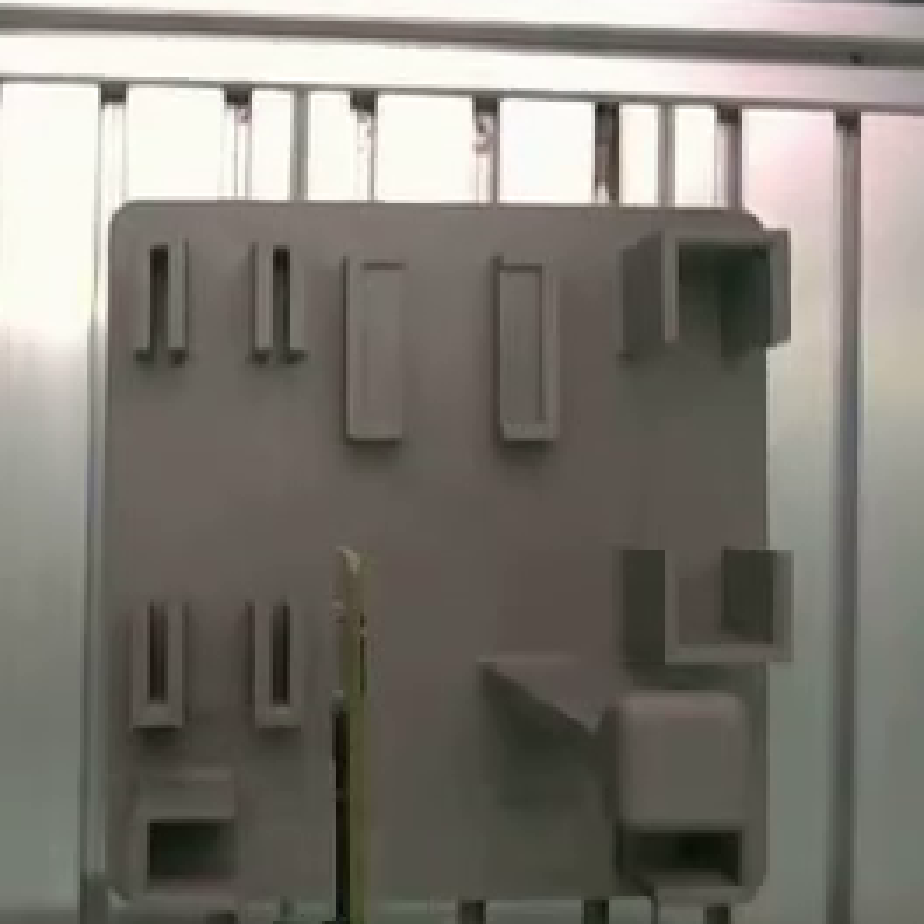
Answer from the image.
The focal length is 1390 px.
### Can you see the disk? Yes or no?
No.

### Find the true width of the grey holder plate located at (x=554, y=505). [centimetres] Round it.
21 cm.

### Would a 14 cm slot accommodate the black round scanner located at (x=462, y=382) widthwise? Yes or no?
Not in this picture.

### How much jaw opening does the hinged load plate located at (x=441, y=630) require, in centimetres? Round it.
Hinged load plate not visible.

